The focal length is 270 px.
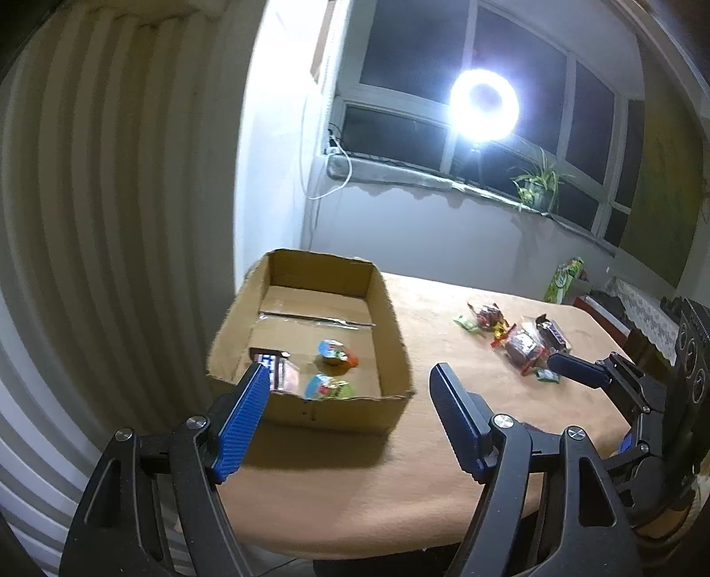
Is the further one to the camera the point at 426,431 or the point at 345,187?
the point at 345,187

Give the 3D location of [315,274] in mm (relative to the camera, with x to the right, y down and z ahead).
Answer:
(-51, -31, 415)

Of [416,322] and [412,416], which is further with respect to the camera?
[416,322]

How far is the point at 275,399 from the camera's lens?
182 mm

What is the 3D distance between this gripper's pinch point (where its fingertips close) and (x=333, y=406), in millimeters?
77

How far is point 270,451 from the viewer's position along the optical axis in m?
0.195

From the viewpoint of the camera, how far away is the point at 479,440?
67mm

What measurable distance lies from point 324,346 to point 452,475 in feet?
0.616

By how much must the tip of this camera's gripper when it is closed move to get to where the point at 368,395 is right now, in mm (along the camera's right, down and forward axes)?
(20, 67, 133)

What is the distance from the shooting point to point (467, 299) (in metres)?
0.506

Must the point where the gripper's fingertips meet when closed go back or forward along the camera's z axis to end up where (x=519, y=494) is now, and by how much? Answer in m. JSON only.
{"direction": "back", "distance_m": 0.088}

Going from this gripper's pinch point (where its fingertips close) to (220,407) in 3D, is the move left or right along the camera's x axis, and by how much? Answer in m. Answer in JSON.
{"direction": "left", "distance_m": 0.044}

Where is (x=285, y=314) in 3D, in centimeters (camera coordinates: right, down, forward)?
(-8.6, 2.6, 35.7)

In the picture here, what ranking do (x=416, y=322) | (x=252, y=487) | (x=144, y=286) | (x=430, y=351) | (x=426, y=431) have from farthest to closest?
(x=416, y=322) → (x=430, y=351) → (x=144, y=286) → (x=426, y=431) → (x=252, y=487)

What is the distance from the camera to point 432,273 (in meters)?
0.978

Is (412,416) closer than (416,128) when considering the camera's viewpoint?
Yes

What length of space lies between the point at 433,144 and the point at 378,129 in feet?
1.154

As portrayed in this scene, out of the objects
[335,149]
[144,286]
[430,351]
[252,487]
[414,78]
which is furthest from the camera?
[414,78]

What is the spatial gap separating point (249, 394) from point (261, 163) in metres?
0.295

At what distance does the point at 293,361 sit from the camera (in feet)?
0.943

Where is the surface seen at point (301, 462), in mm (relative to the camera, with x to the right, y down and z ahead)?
(-39, 137, 191)

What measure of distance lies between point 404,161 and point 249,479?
5.551 ft

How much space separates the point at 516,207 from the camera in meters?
0.854

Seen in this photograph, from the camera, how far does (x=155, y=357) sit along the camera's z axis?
304 mm

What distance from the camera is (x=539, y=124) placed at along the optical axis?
1266 mm

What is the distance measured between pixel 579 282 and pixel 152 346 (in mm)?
1434

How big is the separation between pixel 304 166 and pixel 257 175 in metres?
0.400
